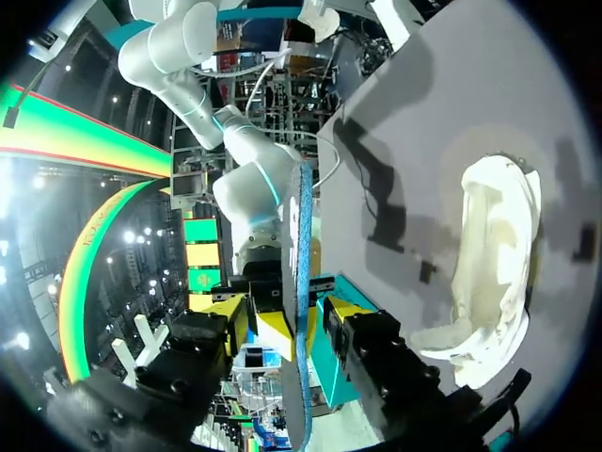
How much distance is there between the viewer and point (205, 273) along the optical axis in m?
6.433

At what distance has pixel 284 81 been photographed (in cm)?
222.5

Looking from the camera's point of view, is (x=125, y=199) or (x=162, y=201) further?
(x=162, y=201)

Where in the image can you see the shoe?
[494,255]

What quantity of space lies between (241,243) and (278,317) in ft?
0.620

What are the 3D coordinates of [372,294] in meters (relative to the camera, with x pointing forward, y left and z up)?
(0.492, -0.216, -0.188)

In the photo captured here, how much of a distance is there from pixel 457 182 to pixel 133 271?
254.76 inches

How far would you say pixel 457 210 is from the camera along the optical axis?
22.7 centimetres

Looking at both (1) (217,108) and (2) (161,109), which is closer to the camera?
(1) (217,108)

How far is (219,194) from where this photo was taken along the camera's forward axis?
335 mm

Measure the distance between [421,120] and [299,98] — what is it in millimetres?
2492

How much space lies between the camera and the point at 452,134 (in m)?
0.209

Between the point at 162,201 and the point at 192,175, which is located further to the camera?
the point at 162,201

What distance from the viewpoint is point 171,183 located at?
6.668 feet

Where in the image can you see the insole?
(301, 245)

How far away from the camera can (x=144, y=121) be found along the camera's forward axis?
425.9 cm

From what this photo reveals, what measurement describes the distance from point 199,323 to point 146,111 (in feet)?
23.542

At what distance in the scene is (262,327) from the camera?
0.441 feet

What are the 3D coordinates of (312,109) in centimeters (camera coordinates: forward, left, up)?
(233.2, -25.1, 153.8)
